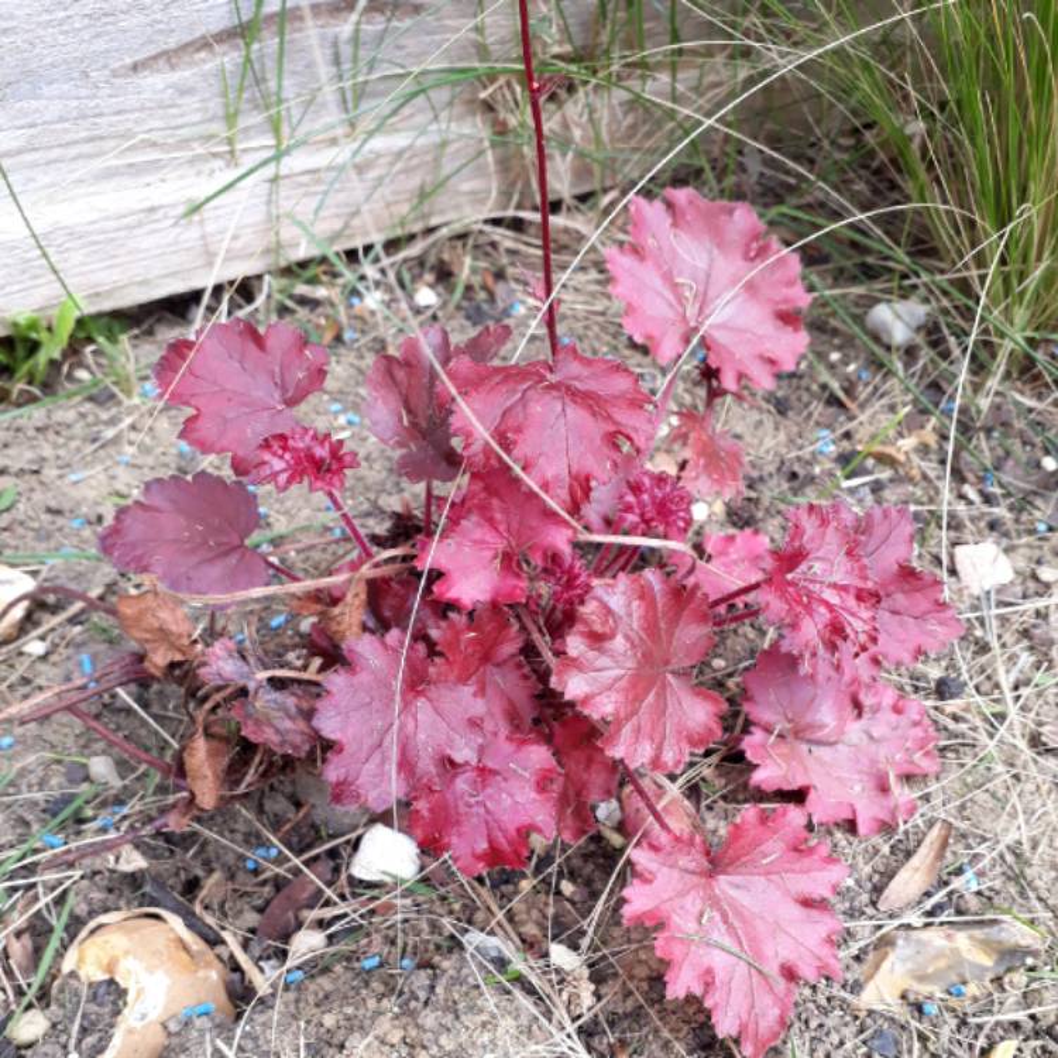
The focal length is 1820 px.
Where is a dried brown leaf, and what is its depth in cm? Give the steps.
Location: (917, 869)
Opposite edges: (888, 910), (950, 824)
Apparent span = √((950 - 888)² + (910 - 824)²) = 106 px
Actual span ≈ 2.9 cm
Depth = focal length · actual span / apparent span = 1820 · 2.9 / 106 = 49.8 cm
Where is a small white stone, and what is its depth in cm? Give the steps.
Location: (385, 855)
Opposite edges: (353, 858), (418, 854)
Apparent span = √((418 - 353)² + (858 - 854)²) = 65 px
Actual span ≈ 1.8 cm
Depth = focal length · actual span / apparent span = 1820 · 1.8 / 65 = 50.4 cm
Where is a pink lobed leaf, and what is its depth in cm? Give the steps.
Location: (711, 287)
Opposite edges: (629, 208), (797, 360)
Apparent span = √((797 - 629)² + (360 - 208)²) = 227 px
Actual span ≈ 6.4 cm
Depth = focal length · actual span / apparent span = 1820 · 6.4 / 227 = 51.3 cm
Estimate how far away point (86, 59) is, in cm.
55.4
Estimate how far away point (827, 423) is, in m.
0.608
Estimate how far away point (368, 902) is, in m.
0.495
